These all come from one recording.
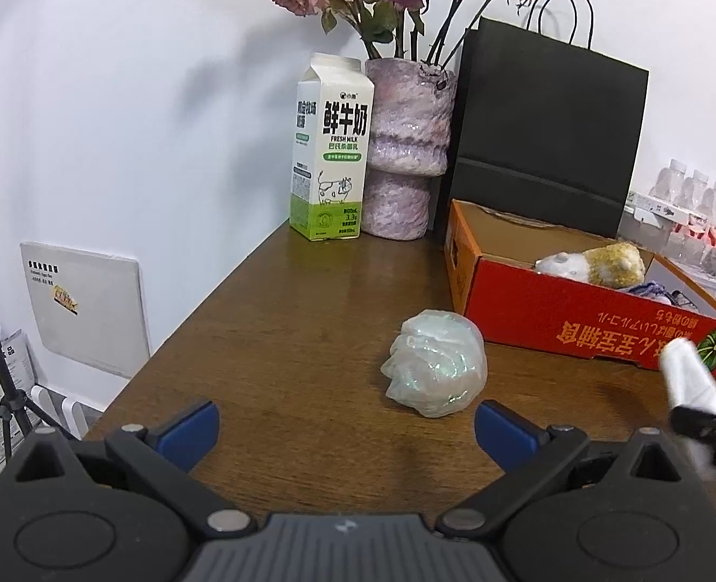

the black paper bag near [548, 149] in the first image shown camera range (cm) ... 45.8
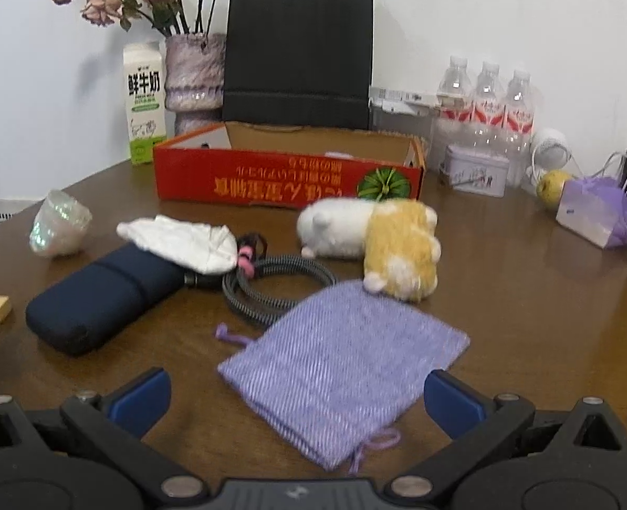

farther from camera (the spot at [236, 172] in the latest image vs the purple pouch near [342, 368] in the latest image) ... spot at [236, 172] in the latest image
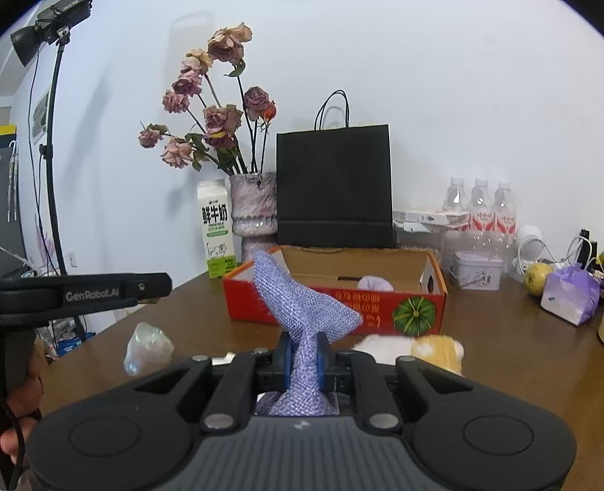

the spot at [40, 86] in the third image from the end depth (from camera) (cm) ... 58.7
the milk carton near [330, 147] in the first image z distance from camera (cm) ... 44.6
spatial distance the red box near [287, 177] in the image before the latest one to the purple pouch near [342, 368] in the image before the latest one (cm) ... 26.9
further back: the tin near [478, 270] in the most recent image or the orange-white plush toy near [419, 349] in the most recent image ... tin
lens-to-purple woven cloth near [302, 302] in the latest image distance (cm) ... 14.2
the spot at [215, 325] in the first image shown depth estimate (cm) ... 29.5
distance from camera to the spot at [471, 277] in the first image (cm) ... 30.0
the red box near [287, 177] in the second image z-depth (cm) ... 42.9
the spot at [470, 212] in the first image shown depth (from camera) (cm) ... 49.3
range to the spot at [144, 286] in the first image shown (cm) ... 75.7
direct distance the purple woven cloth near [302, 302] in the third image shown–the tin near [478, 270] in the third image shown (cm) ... 48.5
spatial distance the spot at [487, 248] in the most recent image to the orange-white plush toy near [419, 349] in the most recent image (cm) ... 44.2
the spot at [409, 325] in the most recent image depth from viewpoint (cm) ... 34.5
